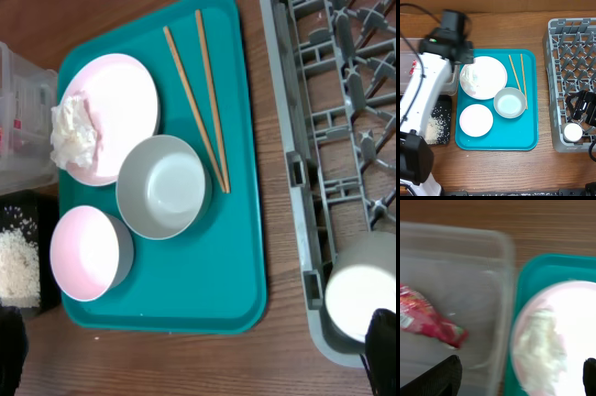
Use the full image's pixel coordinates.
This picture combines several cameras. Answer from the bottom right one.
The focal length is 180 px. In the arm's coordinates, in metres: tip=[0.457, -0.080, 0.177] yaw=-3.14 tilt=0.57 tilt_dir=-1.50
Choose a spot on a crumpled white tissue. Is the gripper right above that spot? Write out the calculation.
Crumpled white tissue: at (536, 339)
Where the gripper would land: (527, 338)
Offset right in the image ≈ 0.013 m
Offset up in the image ≈ -0.002 m
Image right, in the arm's axes = (cos(yaw), sin(yaw)) = (cos(-3.14), sin(-3.14)) = (-1.000, -0.002)
Image up, in the arm's axes = (-sin(yaw), cos(yaw)) = (0.002, -1.000)
Move = offset right · image right + offset up · image up = 0.013 · (-1.000, -0.002) + (-0.002) · (0.002, -1.000) = (-0.013, 0.002) m
Target = tip + move = (0.457, -0.080) + (-0.013, 0.002) = (0.444, -0.078) m
Length of the move = √((-0.013)² + 0.002²) = 0.013 m
Lined up (within 0.02 m)? 0.013 < 0.02, so yes
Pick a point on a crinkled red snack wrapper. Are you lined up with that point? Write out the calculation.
Crinkled red snack wrapper: at (422, 316)
Where the gripper would land: (527, 338)
Offset right in the image ≈ -0.145 m
Offset up in the image ≈ 0.028 m
Image right, in the arm's axes = (cos(yaw), sin(yaw)) = (cos(-3.14), sin(-3.14)) = (-1.000, -0.002)
Image up, in the arm's axes = (-sin(yaw), cos(yaw)) = (0.002, -1.000)
Move = offset right · image right + offset up · image up = -0.145 · (-1.000, -0.002) + 0.028 · (0.002, -1.000) = (0.145, -0.028) m
Target = tip + move = (0.457, -0.080) + (0.145, -0.028) = (0.602, -0.108) m
Length of the move = √(0.145² + (-0.028)²) = 0.148 m
Lined up (within 0.02 m)? 0.148 ≥ 0.02, so no
